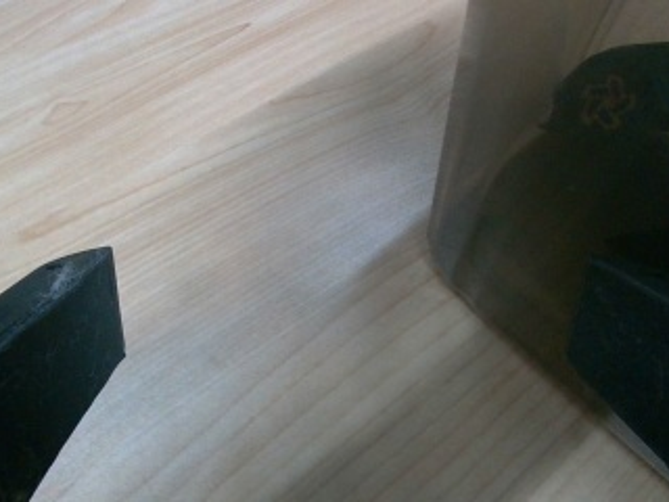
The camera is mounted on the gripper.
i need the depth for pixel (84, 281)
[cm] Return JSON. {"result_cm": 7.1}
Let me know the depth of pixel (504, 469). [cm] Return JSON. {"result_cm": 13.3}
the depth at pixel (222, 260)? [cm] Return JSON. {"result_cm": 16.4}
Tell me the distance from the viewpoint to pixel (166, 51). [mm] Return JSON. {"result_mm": 224}
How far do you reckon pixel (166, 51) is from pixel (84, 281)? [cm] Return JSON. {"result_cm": 19.1}
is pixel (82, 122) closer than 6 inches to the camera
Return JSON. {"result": false}
